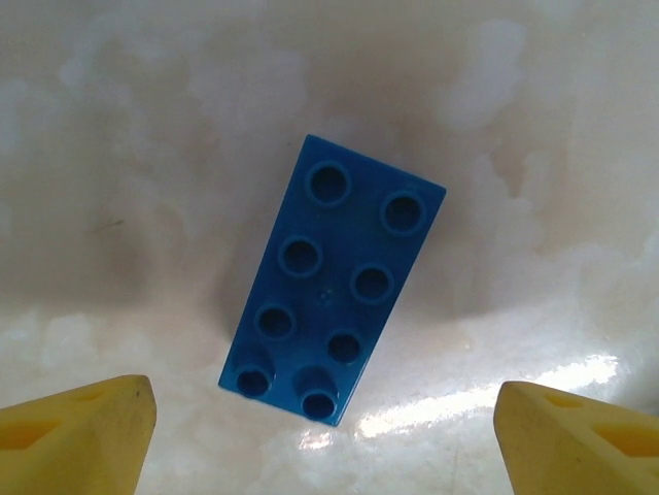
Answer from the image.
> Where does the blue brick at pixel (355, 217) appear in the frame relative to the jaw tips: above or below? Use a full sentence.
The blue brick at pixel (355, 217) appears above the jaw tips in the frame.
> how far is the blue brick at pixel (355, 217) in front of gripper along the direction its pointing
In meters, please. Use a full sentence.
Along the gripper's pointing direction, the blue brick at pixel (355, 217) lies ahead of the fingertips by 0.012 m.
